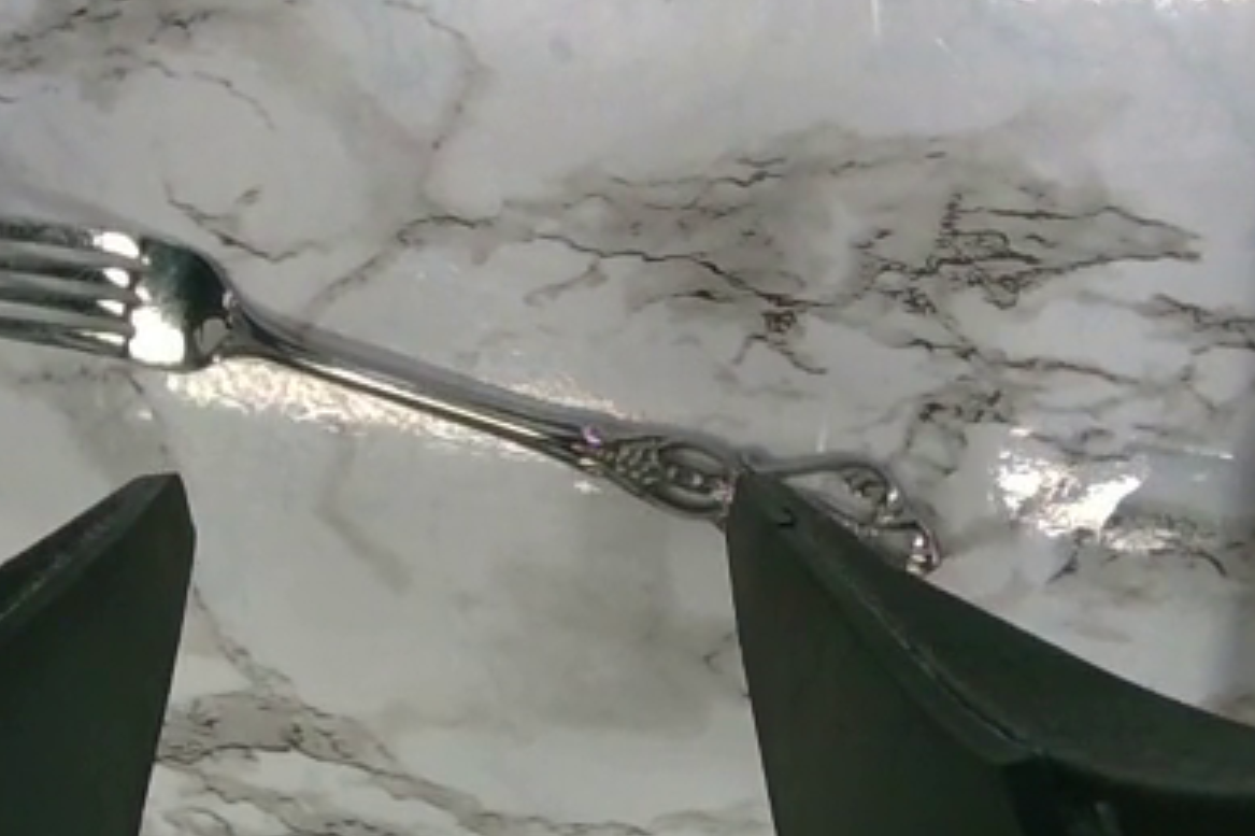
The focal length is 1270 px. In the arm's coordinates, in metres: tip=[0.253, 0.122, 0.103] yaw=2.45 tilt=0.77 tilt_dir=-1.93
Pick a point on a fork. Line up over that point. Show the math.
Fork: at (133, 298)
Going straight down, the gripper lands at: (617, 372)
Error right in the image: about -0.101 m
Error up in the image: about 0.010 m
Image right, in the arm's axes = (cos(yaw), sin(yaw)) = (cos(2.45), sin(2.45)) = (-0.770, 0.638)
Image up, in the arm's axes = (-sin(yaw), cos(yaw)) = (-0.638, -0.770)
Move = error right * image right + error up * image up = -0.101 * (-0.770, 0.638) + 0.010 * (-0.638, -0.770) = (0.071, -0.072) m
Target = tip + move = (0.253, 0.122) + (0.071, -0.072) = (0.324, 0.050) m
Distance to move = sqrt(0.071^2 + (-0.072)^2) = 0.101 m
Lined up before moving (within 0.02 m)? 0.101 >= 0.02, so no
